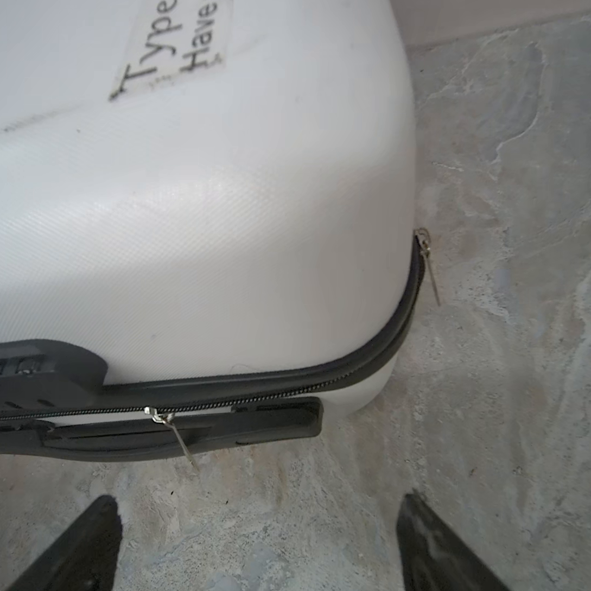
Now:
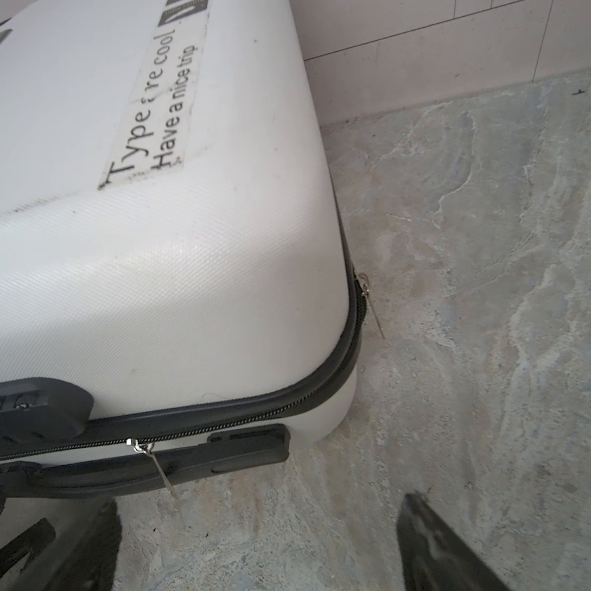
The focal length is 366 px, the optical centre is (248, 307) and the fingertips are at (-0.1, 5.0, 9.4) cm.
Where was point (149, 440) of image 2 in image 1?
[169, 410]
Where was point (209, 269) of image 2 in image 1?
[257, 212]
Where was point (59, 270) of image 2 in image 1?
[63, 210]
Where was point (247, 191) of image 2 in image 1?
[314, 108]
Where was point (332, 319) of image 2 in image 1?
[392, 283]
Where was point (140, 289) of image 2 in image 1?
[165, 237]
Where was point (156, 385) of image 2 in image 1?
[179, 352]
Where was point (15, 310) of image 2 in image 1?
[11, 260]
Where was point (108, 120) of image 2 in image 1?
[123, 12]
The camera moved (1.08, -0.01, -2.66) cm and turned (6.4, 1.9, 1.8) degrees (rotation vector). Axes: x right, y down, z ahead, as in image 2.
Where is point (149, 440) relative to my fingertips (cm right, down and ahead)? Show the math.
Match in image 1: (169, 410)
Lens distortion: small, but non-square pixels can throw off triangulation
Estimated depth ≈ 18.3 cm
Right of the camera ≈ -4.9 cm
Down from the camera ≈ 6.2 cm
From the fingertips = (right, down, depth) - fingertips = (-4.9, 6.2, 18.3) - (-0.1, 5.0, 9.4) = (-4.8, 1.2, 8.9) cm
Is that point where the fingertips would close? no
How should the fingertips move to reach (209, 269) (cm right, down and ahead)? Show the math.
Match in image 1: (257, 212)
Lens distortion: small
Without the rotation = (257, 212) rotated by (-6.4, -1.9, -1.8) degrees = (242, 255)
Disparity in x = 242 - 209 = 33 px
Pixels from centre = 242 - 248 = -6 px
Depth = (focal length * move right - pixels from centre * move ahead) / disparity = (366 * 1.08 - (-6) * (-2.66)) / 33 = (395.28 - 15.96) / 33 = 379.32 / 33 = 11.5 cm
Right of the camera = (x - centre x) * depth / focal length = (209 - 248) * 11.5 / 366 = -1.2 cm
Down from the camera = (y - centre y) * depth / focal length = (269 - 307) * 11.5 / 366 = -1.2 cm
From the fingertips = (right, down, depth) - fingertips = (-1.2, -1.2, 11.5) - (-0.1, 5.0, 9.4) = (-1.1, -6.2, 2.1) cm
Is that point where the fingertips would close? no
